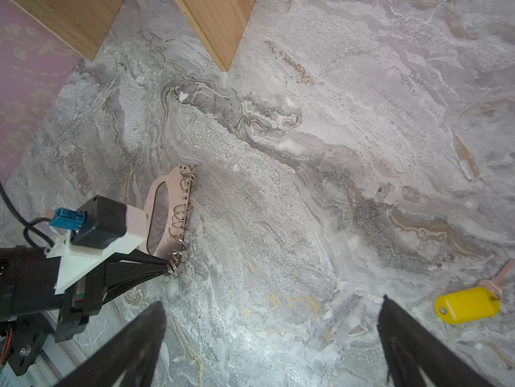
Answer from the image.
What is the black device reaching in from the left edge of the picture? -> A robot gripper
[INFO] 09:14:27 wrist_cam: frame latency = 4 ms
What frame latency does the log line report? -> The log line reports a frame latency of 4 ms.
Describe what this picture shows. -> A black gripper reaches in from the left to a pale pinkish object with metal rings on a grey marbled surface, with a small yellow item at the lower right and wooden furniture at the top.
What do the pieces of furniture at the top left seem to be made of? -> Light-coloured wood
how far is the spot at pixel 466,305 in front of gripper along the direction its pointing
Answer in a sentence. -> Counting only the direction the gripper points, the spot at pixel 466,305 is ahead of the jaw tips by 64 millimetres.
